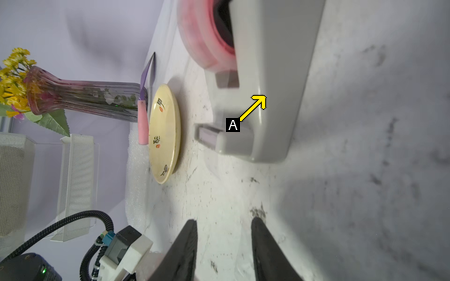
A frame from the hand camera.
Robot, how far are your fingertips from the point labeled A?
About 7.5 centimetres.
